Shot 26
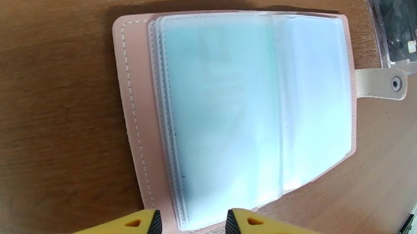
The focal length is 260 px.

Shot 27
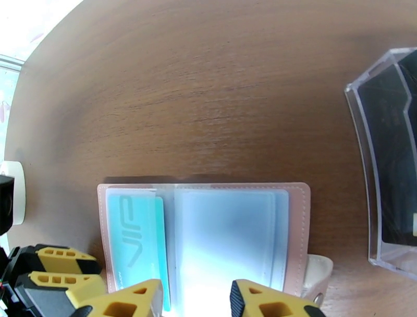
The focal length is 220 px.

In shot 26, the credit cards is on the right.
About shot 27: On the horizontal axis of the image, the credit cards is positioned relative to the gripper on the left.
